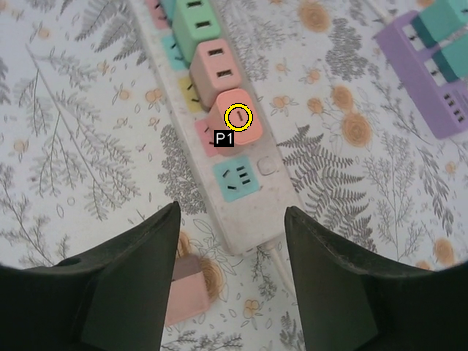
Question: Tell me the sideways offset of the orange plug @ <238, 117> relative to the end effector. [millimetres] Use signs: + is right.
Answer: 3

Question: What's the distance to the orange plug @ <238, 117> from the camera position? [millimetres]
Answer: 216

